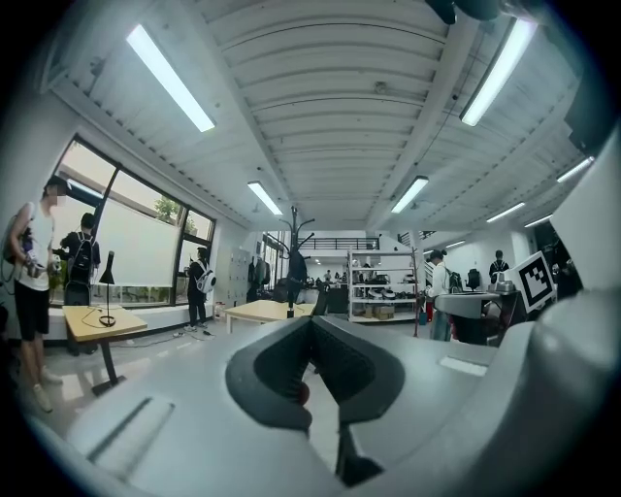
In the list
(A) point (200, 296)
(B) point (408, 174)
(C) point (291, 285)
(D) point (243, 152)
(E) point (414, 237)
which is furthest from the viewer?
(E) point (414, 237)

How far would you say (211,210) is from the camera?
312.1cm

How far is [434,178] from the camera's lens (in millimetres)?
1945

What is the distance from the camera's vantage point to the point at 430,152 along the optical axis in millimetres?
1482

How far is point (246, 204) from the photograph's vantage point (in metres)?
3.401

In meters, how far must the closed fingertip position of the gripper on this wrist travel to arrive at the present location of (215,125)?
1.757

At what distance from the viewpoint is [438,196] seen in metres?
2.407

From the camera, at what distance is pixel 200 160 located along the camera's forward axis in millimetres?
1817

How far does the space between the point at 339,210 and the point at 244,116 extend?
2.888 metres

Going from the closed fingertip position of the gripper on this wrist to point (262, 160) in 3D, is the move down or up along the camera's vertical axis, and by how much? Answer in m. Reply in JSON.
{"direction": "up", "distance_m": 1.199}

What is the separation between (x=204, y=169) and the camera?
6.683 ft

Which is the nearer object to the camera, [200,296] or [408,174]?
[408,174]

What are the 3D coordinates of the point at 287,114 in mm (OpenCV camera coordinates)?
(-239, -1430, 1251)

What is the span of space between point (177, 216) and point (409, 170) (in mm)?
4444

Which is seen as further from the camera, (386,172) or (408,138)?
(386,172)

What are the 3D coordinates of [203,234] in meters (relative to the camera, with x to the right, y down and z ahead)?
(-2.637, -0.295, 3.150)

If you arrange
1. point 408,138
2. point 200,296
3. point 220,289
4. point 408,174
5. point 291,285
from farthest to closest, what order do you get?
point 220,289 > point 200,296 > point 408,174 > point 408,138 > point 291,285

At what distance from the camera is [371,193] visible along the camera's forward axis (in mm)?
2744

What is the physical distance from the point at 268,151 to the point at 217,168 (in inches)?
41.19

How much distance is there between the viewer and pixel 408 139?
1.381 meters

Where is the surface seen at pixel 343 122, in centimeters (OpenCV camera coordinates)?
(37.3, -139.3, 133.7)

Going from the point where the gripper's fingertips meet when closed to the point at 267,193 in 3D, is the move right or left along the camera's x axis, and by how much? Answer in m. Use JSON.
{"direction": "left", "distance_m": 0.708}

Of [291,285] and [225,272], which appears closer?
[291,285]

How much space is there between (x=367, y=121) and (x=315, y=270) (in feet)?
14.903

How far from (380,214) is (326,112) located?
260.3 cm

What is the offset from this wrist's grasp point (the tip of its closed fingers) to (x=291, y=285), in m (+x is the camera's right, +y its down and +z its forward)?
(-0.135, 0.222, 0.879)

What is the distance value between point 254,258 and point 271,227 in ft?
4.054
